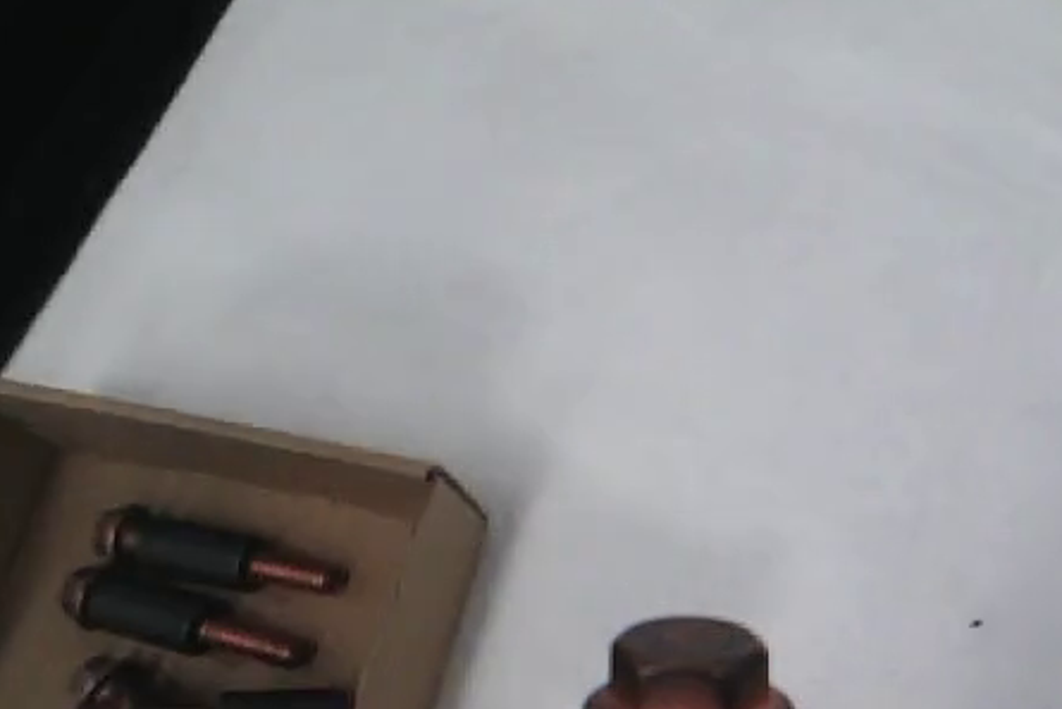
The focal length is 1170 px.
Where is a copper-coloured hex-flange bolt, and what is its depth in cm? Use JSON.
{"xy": [177, 547], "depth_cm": 34.0}
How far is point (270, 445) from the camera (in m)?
0.315
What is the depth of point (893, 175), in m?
0.359
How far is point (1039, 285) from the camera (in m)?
0.344
